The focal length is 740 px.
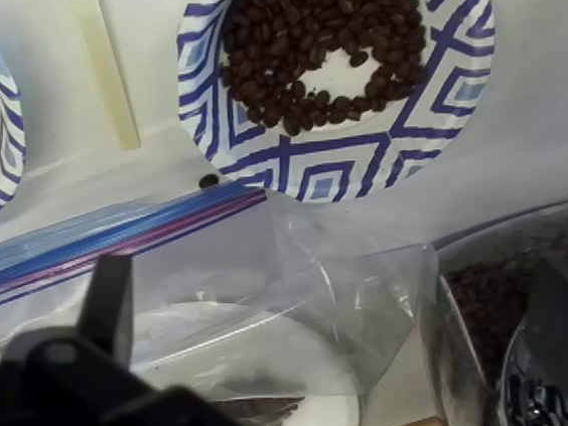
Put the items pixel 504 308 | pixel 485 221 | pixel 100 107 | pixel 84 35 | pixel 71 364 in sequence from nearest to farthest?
pixel 71 364 → pixel 84 35 → pixel 100 107 → pixel 504 308 → pixel 485 221

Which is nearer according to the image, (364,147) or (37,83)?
(37,83)

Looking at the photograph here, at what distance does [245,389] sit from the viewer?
0.49 meters

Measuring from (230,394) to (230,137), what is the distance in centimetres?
19.5

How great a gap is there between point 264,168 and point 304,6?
0.270 feet

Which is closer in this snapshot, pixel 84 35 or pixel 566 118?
pixel 84 35

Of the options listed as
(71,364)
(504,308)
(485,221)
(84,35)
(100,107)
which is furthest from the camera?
(485,221)

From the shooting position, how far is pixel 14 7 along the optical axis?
34.3cm

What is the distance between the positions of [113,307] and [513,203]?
1.210 feet

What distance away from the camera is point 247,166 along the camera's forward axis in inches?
14.78

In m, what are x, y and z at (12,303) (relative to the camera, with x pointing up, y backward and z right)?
(-0.049, -0.385, -0.147)

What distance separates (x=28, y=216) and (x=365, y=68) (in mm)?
203

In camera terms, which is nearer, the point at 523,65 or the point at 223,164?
the point at 223,164

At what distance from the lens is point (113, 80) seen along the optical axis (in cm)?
36.8

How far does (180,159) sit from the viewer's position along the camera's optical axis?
1.334ft

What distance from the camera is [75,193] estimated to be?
40.8 cm

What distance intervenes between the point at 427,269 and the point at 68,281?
0.721 ft

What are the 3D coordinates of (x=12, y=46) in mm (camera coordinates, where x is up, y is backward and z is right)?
(83, -354, -135)

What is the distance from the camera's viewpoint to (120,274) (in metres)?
0.14

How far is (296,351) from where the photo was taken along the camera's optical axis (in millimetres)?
477

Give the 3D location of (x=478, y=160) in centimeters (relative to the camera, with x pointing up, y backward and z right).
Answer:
(3.0, -43.6, 10.9)

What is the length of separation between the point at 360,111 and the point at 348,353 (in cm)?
17.6

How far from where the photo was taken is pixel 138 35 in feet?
1.19
